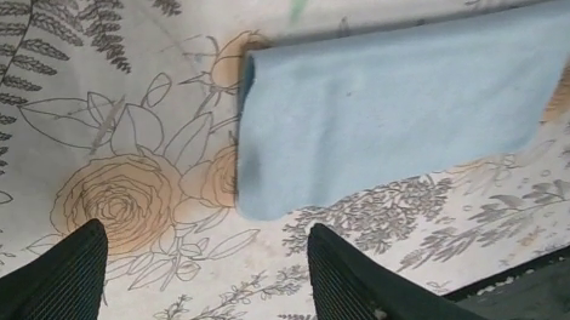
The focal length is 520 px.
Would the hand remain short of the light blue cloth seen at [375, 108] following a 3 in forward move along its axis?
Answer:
no
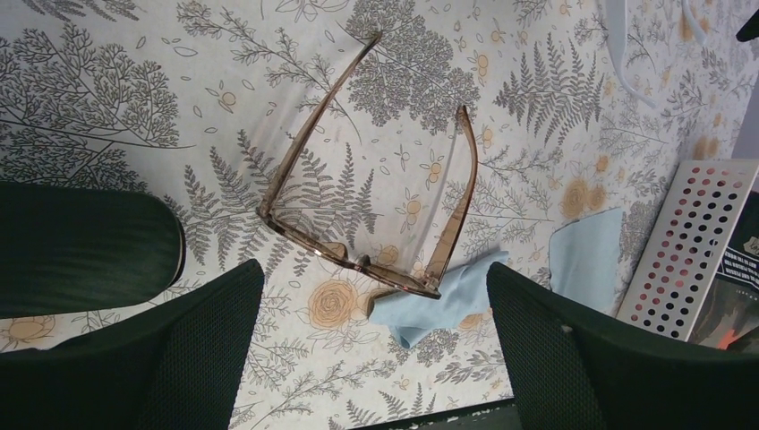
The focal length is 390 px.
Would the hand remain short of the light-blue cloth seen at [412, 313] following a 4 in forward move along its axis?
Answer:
no
